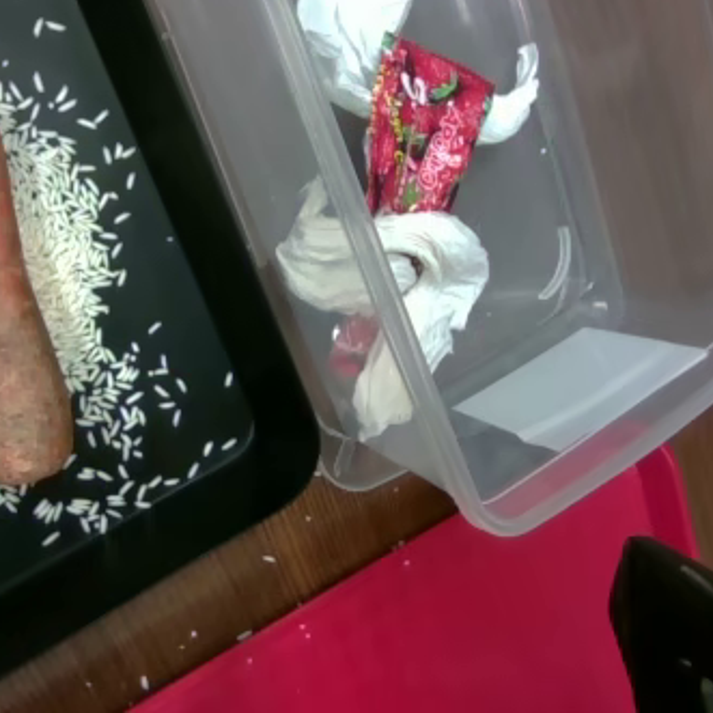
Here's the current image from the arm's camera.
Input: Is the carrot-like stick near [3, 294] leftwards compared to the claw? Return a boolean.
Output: true
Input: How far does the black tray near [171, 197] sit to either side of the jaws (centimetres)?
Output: That's 4.0 centimetres to the left.
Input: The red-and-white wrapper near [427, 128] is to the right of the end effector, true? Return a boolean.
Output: true
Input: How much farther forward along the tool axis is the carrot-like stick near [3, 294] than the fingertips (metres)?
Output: That'd be 0.135 metres.
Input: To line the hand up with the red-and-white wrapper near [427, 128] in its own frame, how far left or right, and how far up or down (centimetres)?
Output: Shift 6.0 centimetres to the right and 2.1 centimetres up.
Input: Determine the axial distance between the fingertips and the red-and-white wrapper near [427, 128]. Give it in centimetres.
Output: Estimated 21.5 centimetres.
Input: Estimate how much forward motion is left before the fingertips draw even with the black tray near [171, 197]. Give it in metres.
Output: 0.187 metres ahead.
